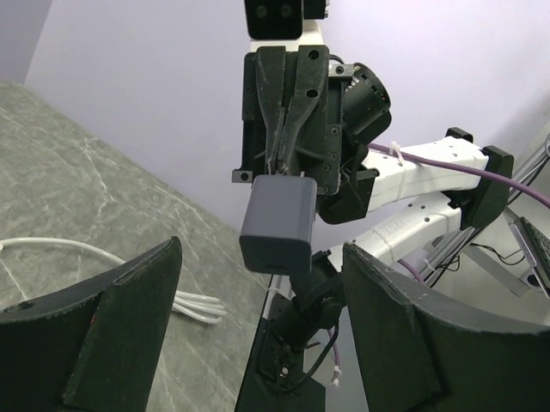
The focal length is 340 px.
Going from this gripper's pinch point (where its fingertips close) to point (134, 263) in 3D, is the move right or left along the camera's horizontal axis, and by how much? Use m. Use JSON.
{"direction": "left", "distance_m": 0.040}

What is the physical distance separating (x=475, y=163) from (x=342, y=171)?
0.690ft

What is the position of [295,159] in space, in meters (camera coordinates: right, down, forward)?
(0.012, -0.028, 0.191)

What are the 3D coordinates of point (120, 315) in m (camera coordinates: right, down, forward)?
(-0.042, 0.029, 0.091)

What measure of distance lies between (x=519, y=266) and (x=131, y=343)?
850 millimetres

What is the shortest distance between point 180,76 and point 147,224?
336 mm

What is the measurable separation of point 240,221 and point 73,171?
0.356 metres

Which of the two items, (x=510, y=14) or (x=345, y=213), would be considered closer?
(x=345, y=213)

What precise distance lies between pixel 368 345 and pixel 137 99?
769 millimetres

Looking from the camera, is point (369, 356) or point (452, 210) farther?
point (452, 210)

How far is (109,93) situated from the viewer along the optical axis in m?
0.746

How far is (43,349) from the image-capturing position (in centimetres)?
6.1

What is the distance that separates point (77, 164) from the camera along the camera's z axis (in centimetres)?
61.3

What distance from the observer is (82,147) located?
0.674 m

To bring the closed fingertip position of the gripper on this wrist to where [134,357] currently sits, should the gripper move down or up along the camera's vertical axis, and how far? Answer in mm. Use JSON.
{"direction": "down", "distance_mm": 28}

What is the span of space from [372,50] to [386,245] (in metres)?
0.431

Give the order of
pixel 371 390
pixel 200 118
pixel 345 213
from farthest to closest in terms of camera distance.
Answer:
pixel 200 118 → pixel 345 213 → pixel 371 390

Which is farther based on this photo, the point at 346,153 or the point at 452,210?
the point at 452,210

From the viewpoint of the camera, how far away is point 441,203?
18.72 inches

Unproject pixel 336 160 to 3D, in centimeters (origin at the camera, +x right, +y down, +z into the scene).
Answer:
(4.4, -3.4, 23.6)

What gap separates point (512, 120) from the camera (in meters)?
0.683

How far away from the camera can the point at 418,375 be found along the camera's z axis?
0.072 meters

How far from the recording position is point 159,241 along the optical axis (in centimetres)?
56.7

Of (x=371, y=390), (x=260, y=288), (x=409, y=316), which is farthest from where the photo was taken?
(x=260, y=288)

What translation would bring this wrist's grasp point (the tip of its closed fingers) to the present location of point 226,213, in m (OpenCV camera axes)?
(-0.105, -0.006, 0.641)

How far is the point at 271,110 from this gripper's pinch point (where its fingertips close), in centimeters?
9.4

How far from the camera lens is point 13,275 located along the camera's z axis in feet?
1.185
